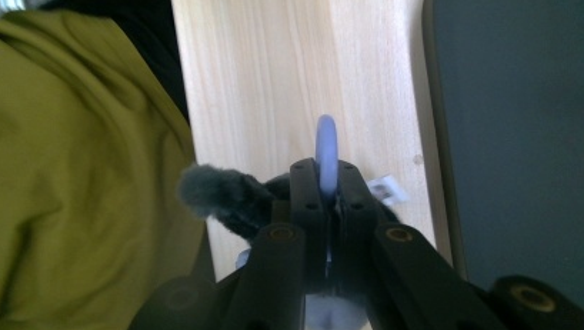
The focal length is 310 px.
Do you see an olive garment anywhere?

yes

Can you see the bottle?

no

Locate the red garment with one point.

I can't find the red garment in this picture.

